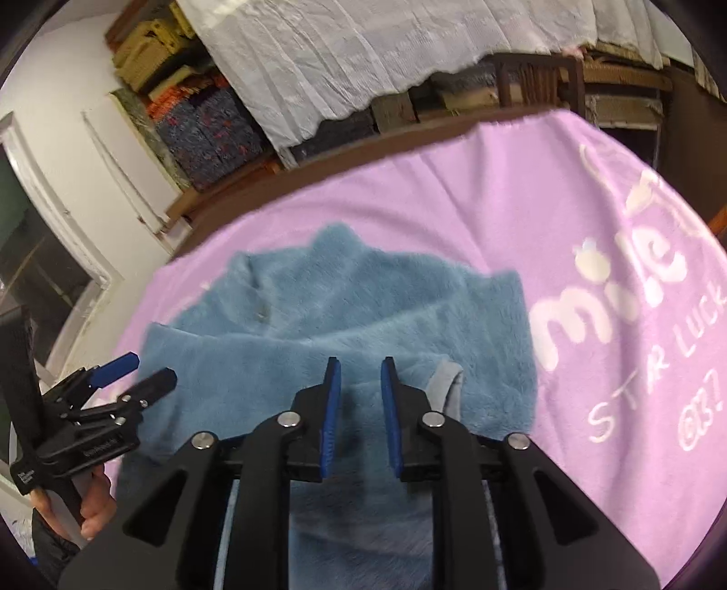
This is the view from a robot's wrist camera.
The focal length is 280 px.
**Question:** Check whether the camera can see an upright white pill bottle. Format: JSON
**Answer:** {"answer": false}

**Question:** Report the depth value at pixel column 163, row 235. Answer in centimetres. Format: JSON
**Answer:** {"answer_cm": 112.5}

**Question:** Is pixel column 394, row 416 at a shallower depth than the purple blanket at column 523, row 204? Format: JSON
**Answer:** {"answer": true}

**Question:** Compute the norm of the vector from pixel column 530, row 284 to pixel column 214, row 126. Answer in centimetres. Format: JSON
**Answer:** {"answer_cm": 141.8}

